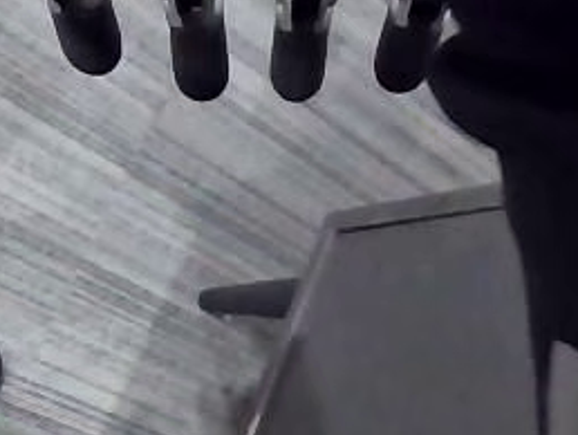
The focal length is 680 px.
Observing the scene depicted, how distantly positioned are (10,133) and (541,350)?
0.617 m

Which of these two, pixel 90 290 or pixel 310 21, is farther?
pixel 90 290

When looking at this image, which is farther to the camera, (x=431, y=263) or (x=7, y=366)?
(x=7, y=366)

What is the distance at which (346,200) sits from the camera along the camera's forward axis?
793 mm

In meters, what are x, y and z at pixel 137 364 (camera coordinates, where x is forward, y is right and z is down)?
(0.675, -0.145, 0.140)

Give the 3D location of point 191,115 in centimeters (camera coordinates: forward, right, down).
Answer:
(69.9, -9.9, -10.6)

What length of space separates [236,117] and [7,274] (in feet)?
0.880

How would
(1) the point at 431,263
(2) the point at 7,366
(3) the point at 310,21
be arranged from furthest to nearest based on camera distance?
(2) the point at 7,366, (1) the point at 431,263, (3) the point at 310,21

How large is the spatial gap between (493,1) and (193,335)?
67.3cm

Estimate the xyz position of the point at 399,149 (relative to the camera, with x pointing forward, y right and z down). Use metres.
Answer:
(0.829, 0.139, -0.086)

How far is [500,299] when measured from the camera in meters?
0.308

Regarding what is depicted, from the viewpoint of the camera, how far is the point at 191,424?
2.307ft

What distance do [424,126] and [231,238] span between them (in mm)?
298

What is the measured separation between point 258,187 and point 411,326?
1.336 feet

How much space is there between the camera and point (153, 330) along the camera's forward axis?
682 mm

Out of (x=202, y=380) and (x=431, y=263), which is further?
(x=202, y=380)

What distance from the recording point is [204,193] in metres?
0.707

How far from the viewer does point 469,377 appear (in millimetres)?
301

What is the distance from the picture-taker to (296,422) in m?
0.396

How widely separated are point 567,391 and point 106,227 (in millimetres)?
625

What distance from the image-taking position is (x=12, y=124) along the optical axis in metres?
0.617

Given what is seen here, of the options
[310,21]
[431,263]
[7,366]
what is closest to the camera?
[310,21]

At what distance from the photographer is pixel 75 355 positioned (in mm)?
647
